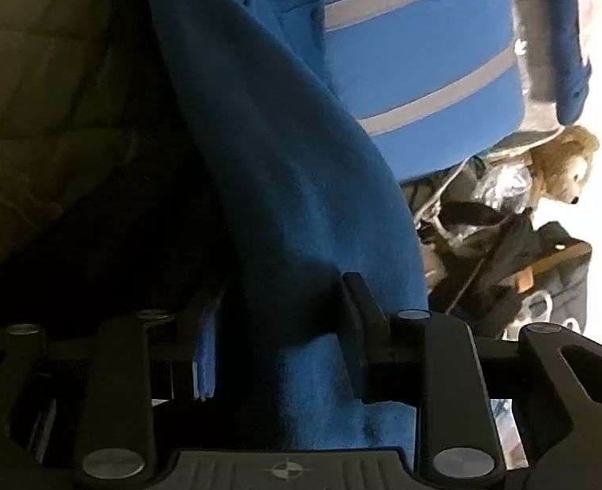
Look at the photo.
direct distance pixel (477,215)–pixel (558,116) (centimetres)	28.0
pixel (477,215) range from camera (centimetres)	108.6
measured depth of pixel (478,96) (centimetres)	93.9
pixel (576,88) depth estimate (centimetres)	103.6
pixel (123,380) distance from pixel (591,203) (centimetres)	186.9
